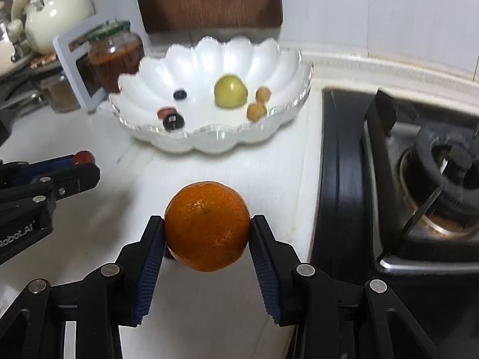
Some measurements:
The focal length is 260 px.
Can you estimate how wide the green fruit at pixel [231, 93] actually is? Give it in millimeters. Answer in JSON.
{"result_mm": 46}
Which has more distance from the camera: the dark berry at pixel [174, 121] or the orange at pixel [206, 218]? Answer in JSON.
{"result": "dark berry"}
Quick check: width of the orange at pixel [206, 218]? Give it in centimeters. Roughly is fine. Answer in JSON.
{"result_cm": 4}
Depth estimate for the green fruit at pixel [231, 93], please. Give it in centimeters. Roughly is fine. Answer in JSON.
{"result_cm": 34}
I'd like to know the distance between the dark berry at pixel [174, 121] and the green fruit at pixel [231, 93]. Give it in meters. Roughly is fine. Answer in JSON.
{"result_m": 0.09}
